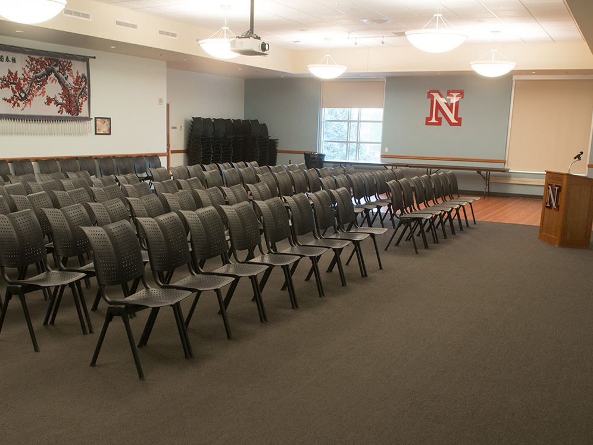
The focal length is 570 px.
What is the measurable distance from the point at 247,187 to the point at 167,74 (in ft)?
28.1

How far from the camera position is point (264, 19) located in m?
11.0

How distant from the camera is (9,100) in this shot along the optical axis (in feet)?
34.6

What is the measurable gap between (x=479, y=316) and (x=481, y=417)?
2098 millimetres

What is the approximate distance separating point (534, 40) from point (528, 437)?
1178cm

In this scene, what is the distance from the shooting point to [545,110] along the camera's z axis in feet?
49.9

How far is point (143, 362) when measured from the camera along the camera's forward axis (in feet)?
13.2

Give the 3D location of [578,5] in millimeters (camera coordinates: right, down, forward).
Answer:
(3073, -2372, 6478)

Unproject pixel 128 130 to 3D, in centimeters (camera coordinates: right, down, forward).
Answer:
(-397, -216, 1323)

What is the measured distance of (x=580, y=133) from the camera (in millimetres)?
14930

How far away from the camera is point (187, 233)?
564 cm

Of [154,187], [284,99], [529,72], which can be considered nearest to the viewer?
[154,187]

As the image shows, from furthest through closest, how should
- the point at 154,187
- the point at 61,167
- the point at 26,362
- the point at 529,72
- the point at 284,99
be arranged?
the point at 284,99
the point at 529,72
the point at 61,167
the point at 154,187
the point at 26,362

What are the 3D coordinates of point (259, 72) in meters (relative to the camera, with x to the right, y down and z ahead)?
(-1.09, -4.31, 16.46)

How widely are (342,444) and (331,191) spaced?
433 cm

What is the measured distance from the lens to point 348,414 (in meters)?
3.41

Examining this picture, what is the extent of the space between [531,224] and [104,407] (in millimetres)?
9593

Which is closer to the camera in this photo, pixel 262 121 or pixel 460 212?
pixel 460 212

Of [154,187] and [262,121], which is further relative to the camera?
[262,121]

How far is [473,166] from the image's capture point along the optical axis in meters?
16.1

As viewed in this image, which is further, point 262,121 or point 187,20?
point 262,121

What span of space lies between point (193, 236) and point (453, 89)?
13.0 meters

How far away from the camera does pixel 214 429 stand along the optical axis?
3.15 m
